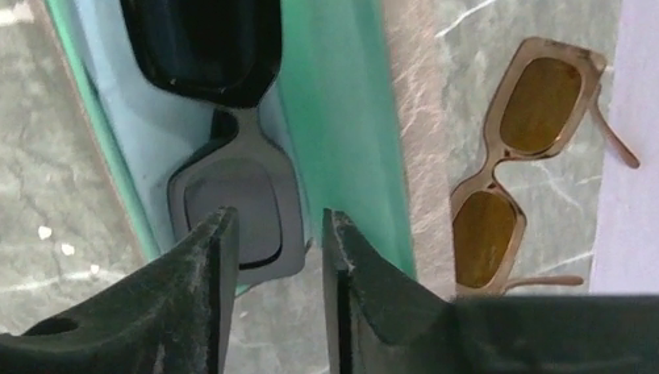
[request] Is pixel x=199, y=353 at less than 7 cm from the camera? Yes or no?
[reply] no
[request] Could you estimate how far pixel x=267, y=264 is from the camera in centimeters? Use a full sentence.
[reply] As far as I can tell, pixel x=267, y=264 is 20.6 cm from the camera.
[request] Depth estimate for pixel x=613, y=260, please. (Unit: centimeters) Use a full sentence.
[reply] Along the camera's viewing axis, pixel x=613, y=260 is 44.6 cm out.
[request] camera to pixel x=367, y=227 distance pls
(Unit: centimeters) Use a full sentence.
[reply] Relative to the camera, pixel x=367, y=227 sits at a depth of 20.2 cm.
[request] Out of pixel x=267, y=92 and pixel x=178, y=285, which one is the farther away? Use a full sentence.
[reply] Comparing pixel x=267, y=92 with pixel x=178, y=285, the object at greater depth is pixel x=267, y=92.
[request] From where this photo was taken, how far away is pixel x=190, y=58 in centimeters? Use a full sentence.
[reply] The z-distance from the camera to pixel x=190, y=58 is 16.6 cm.
